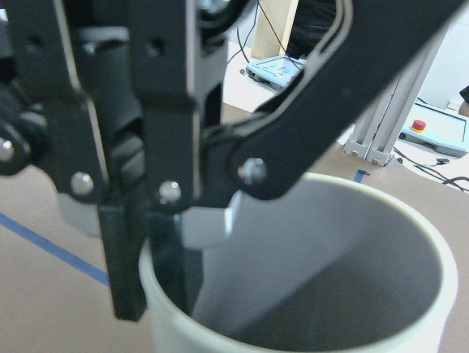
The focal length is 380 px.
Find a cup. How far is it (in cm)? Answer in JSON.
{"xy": [332, 267], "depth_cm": 13.9}
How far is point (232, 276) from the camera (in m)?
0.143
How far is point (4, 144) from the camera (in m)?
0.081
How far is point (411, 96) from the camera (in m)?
0.510
